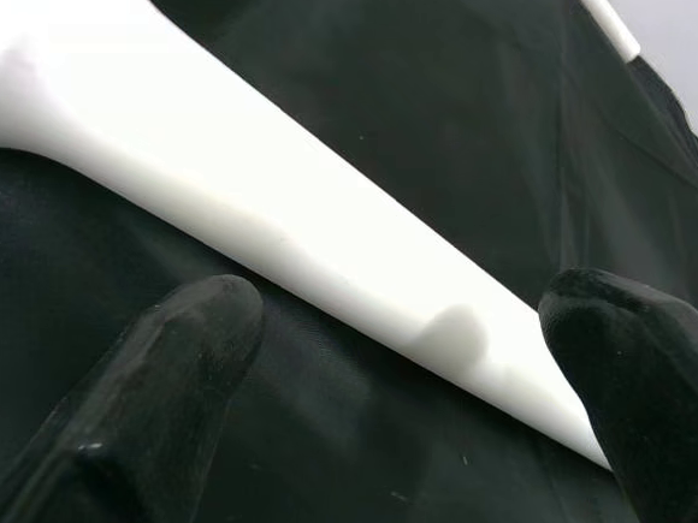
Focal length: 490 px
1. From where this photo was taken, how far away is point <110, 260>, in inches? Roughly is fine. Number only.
4
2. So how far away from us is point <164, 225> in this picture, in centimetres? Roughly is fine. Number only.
12
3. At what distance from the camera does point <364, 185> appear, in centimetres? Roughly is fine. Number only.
13
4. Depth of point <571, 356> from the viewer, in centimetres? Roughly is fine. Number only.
9
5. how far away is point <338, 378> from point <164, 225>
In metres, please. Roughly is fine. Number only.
0.06
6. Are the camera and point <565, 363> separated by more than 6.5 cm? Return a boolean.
true
